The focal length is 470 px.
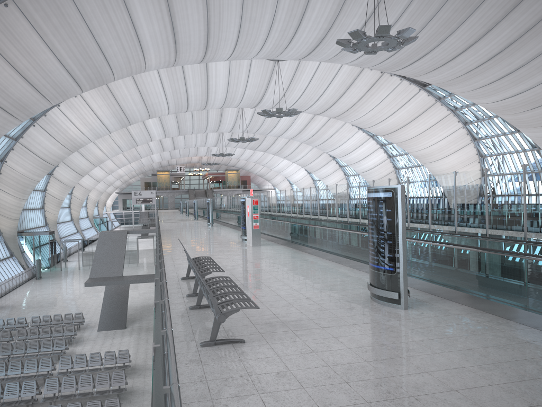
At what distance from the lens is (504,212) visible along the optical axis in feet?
28.3

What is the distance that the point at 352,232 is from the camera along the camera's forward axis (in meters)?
11.6

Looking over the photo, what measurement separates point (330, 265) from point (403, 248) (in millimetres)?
4981

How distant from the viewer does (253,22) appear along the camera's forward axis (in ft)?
90.7

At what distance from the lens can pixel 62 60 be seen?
83.0 feet

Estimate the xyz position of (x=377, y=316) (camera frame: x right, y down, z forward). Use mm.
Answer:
(1527, 1618, 6719)

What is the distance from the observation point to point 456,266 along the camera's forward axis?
7592mm

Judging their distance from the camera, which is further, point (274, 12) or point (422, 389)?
point (274, 12)

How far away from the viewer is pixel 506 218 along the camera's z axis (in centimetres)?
857

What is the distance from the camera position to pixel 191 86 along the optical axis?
43.5 metres

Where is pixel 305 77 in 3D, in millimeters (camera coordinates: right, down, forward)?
(3319, -12086, 44941)

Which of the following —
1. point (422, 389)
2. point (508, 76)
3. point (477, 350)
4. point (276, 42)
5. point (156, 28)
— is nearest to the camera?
point (422, 389)

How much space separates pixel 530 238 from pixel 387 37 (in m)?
16.6

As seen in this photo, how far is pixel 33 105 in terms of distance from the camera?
90.6 feet

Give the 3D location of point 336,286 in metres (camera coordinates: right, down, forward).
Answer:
(1.27, 1.61, 9.06)

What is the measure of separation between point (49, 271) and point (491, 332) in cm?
4994

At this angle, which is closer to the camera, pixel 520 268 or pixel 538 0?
pixel 520 268

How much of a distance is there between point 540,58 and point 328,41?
556 inches

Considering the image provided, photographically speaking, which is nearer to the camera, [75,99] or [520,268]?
[520,268]

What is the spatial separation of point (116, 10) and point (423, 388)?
2469 centimetres

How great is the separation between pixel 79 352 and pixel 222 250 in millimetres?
10177

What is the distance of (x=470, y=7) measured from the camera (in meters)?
28.1

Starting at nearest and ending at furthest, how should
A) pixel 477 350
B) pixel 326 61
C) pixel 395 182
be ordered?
1. pixel 477 350
2. pixel 395 182
3. pixel 326 61
